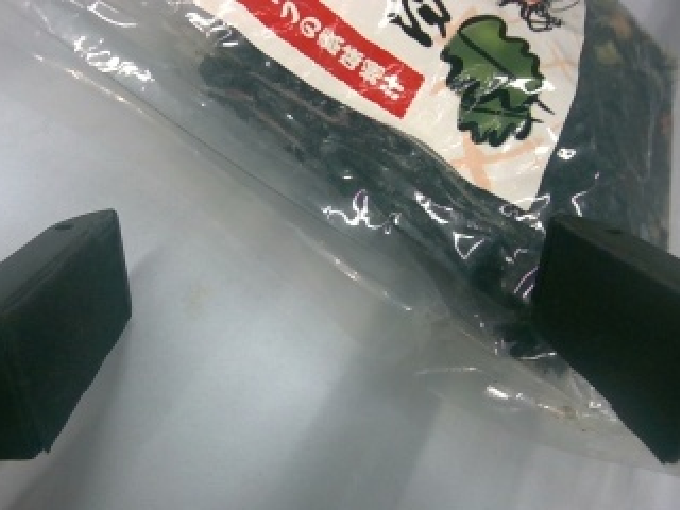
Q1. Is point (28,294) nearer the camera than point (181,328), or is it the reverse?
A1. point (28,294)

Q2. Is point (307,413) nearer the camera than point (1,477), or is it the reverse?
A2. point (1,477)

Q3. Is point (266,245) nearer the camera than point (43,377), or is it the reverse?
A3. point (43,377)

